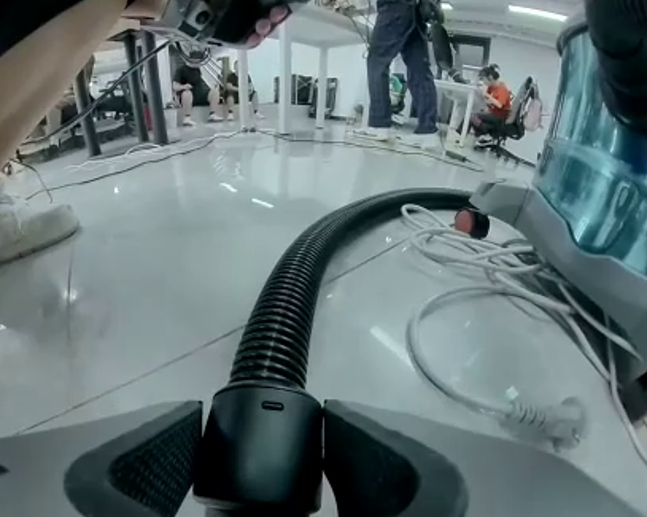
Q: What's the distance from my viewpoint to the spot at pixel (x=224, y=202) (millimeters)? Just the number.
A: 389
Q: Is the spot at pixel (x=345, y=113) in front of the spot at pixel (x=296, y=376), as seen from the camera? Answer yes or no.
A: no
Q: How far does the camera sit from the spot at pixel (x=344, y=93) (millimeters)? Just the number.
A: 4808
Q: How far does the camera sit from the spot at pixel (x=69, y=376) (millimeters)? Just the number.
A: 99
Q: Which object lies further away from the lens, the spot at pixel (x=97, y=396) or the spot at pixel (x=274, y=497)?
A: spot at pixel (x=97, y=396)
